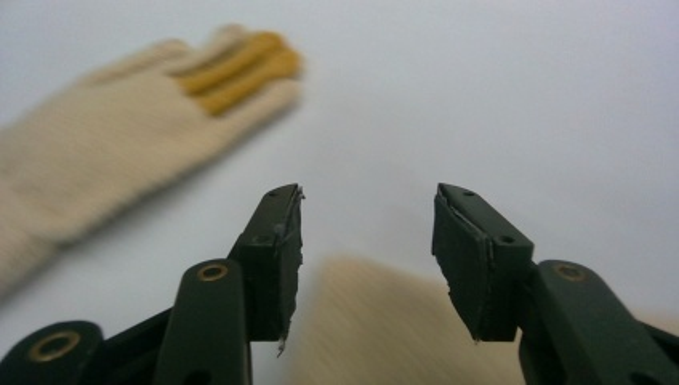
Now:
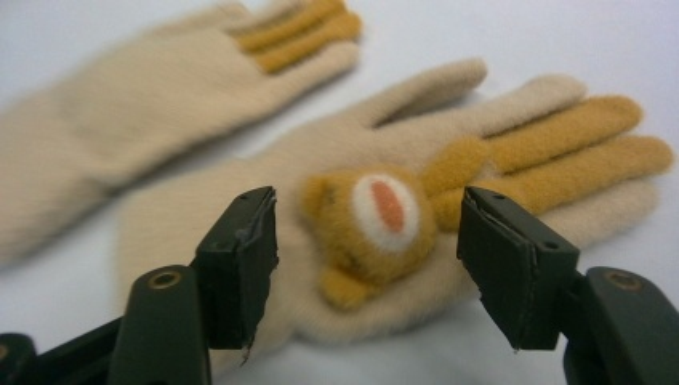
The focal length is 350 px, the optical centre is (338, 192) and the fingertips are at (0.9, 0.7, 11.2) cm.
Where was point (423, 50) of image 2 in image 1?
[365, 86]
